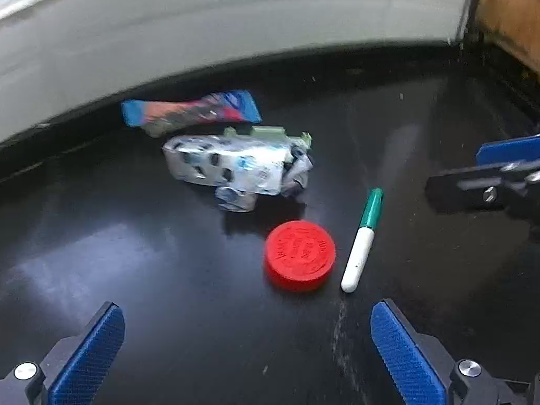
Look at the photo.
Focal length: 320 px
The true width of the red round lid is 0.050 m.
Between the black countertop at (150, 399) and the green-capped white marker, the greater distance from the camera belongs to the green-capped white marker.
